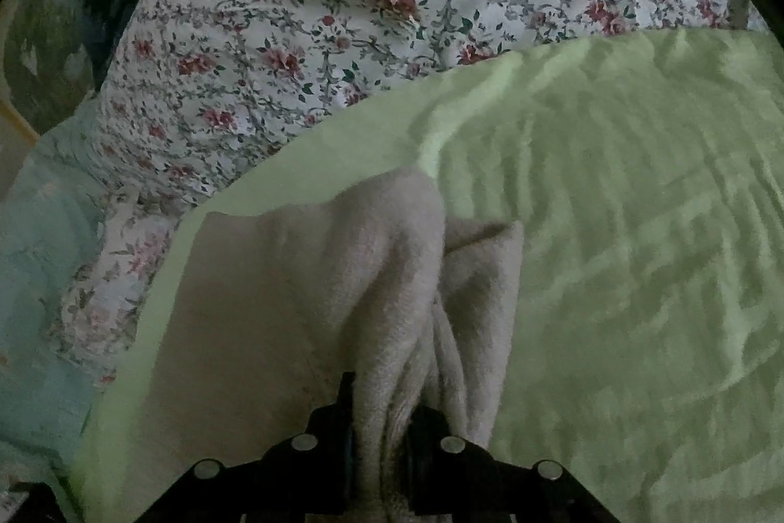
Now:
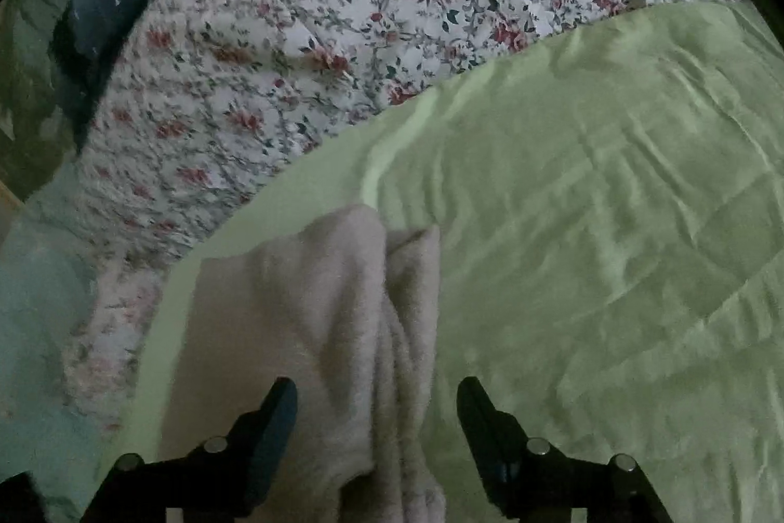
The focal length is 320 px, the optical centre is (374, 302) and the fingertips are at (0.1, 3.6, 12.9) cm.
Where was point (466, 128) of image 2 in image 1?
[561, 107]
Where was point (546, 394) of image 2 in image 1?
[637, 492]
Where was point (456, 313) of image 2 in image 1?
[536, 353]
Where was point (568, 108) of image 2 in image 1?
[691, 117]
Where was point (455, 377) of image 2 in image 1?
[522, 443]
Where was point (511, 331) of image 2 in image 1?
[608, 397]
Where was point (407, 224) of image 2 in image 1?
[477, 211]
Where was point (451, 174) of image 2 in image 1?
[543, 159]
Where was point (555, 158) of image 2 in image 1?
[682, 175]
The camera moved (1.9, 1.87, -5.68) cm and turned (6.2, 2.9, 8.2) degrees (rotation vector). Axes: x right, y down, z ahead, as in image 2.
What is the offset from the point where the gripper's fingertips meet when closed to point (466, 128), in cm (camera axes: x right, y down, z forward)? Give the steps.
Same point in image 1: (561, 107)
Lens distortion: too large to triangulate
Depth ≈ 23.0 cm
Right of the camera ≈ 7.6 cm
Down from the camera ≈ -14.4 cm
Offset = (right, down, depth) - fingertips = (7.6, -14.4, 23.0) - (0.1, 3.6, 12.9) = (7.5, -18.0, 10.1) cm
Between the fingers? no
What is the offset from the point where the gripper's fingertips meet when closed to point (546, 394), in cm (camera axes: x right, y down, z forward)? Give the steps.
Same point in image 1: (637, 492)
Lens distortion: too large to triangulate
Depth ≈ 12.1 cm
Right of the camera ≈ 7.5 cm
Down from the camera ≈ 4.0 cm
Offset = (right, down, depth) - fingertips = (7.5, 4.0, 12.1) - (0.1, 3.6, 12.9) = (7.4, 0.4, -0.8) cm
Between the fingers? no
